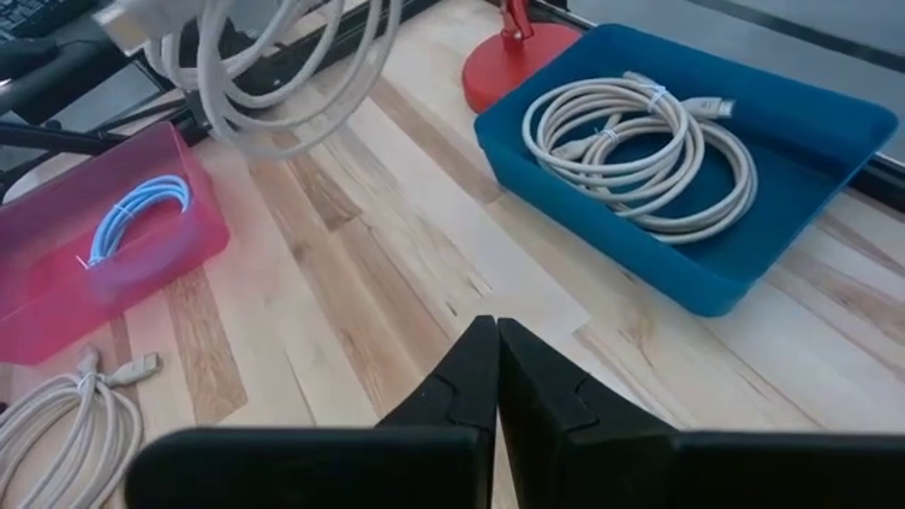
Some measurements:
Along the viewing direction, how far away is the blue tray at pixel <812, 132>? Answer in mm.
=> 357 mm
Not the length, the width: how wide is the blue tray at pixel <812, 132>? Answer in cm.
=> 25.3 cm
